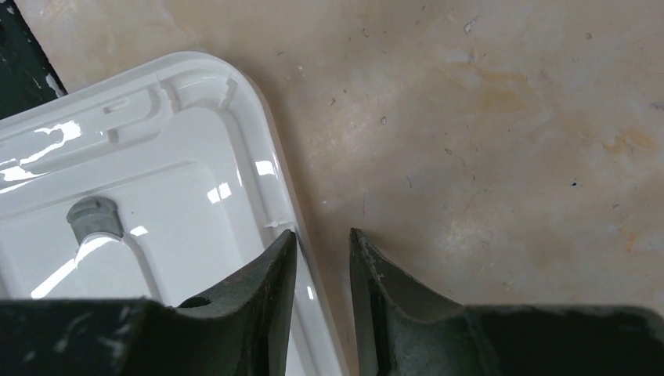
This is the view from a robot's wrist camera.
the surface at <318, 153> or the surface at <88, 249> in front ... the surface at <318, 153>
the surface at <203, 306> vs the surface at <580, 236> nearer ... the surface at <203, 306>
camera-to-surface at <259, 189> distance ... 6.0in
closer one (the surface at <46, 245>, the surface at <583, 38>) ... the surface at <583, 38>
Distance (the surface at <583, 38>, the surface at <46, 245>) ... 10.4in
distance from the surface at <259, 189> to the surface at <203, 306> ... 3.5in
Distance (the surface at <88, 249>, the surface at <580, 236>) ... 9.0in
